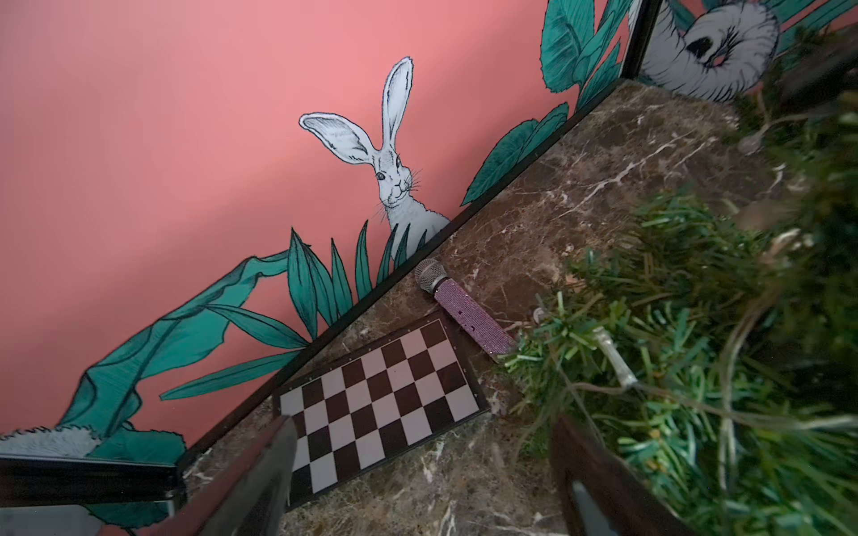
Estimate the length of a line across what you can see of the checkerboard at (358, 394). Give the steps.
True size ~ 14.4 cm
Edges: (341, 358), (390, 458)
Size in pixels = sqrt((390 - 341)**2 + (458 - 358)**2) = 111 px
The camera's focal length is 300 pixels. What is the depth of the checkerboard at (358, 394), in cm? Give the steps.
Depth = focal length * true size / size in pixels = 300 * 14.4 / 111 = 38.9 cm
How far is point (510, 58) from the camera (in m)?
0.497
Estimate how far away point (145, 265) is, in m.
0.313
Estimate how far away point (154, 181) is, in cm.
28.4
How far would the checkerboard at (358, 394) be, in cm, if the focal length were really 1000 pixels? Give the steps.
Depth = focal length * true size / size in pixels = 1000 * 14.4 / 111 = 129.7 cm
